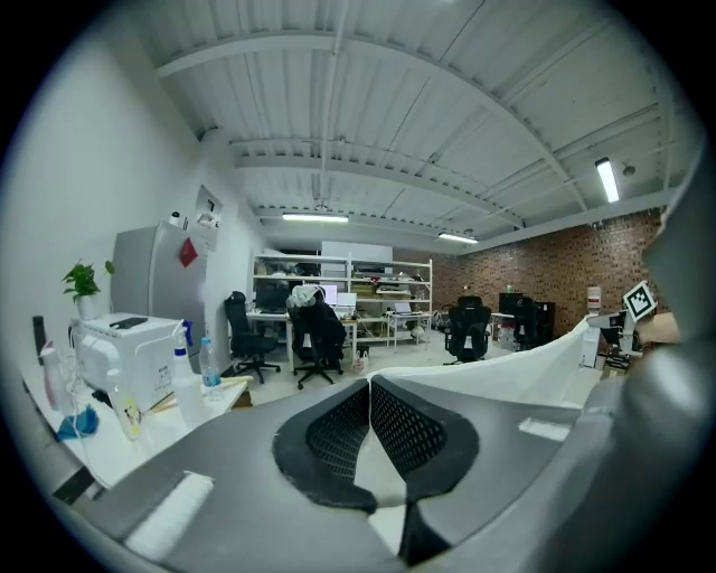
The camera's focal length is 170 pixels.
From where the picture was taken, pixel (509,330) is about 9.3 ft away.
The distance between the lens and pixel (281,307) is 9.4 ft.
Out of pixel (487,339) and pixel (305,199), closest to the camera is pixel (487,339).
Measured from the camera, pixel (497,195) is 7.3 ft away.
The estimated depth of pixel (352,279) from the camera is 11.0 ft.
Measured point to point, pixel (281,307) and pixel (278,326) are 1.6 ft apart.
Pixel (278,326) sits 10.1 ft from the camera.
